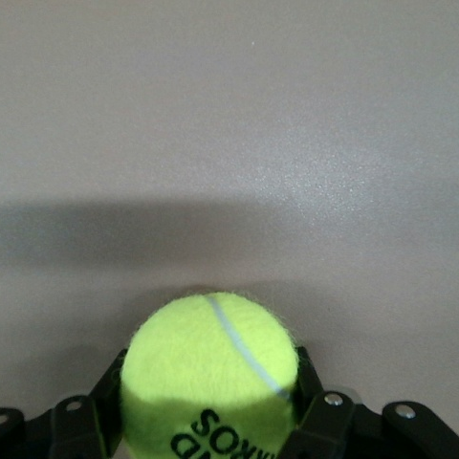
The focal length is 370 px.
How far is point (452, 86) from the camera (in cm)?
16.7
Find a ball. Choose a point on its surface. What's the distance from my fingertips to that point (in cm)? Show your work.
Where the fingertips would meet: pixel (213, 365), depth: about 16.4 cm
Ball: pixel (209, 370), depth: about 12.0 cm
Forward = object depth - fingertip depth = 12.0 - 16.4 = -4.4 cm
Right of the fingertips: about 0.2 cm
Down from the fingertips: about -1.4 cm
Distance = sqrt(forward^2 + right^2 + down^2) = sqrt((-4.4)^2 + 0.2^2 + (-1.4)^2) = 4.6 cm
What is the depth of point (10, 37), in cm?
15.9
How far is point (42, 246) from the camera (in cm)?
16.5
